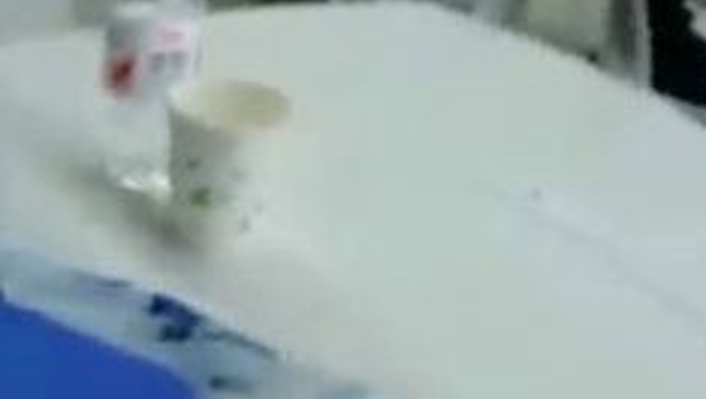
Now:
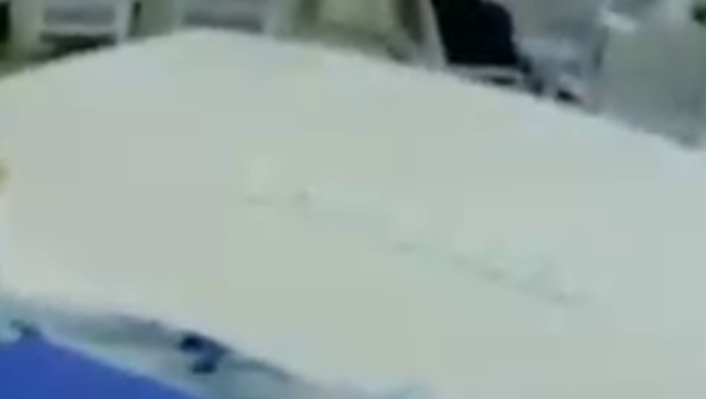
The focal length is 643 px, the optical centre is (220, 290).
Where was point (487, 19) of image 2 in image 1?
[696, 54]
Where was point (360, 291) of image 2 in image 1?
[587, 300]
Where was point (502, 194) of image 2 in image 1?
out of view
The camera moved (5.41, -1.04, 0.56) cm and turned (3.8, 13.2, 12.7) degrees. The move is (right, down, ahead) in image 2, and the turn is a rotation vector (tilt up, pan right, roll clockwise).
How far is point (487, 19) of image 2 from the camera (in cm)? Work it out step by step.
In image 1: (696, 54)
Lens distortion: too large to triangulate
Depth by eye ≈ 178.8 cm
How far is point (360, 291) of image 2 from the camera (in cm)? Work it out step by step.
In image 1: (587, 300)
Lens distortion: too large to triangulate
Depth by eye ≈ 39.1 cm
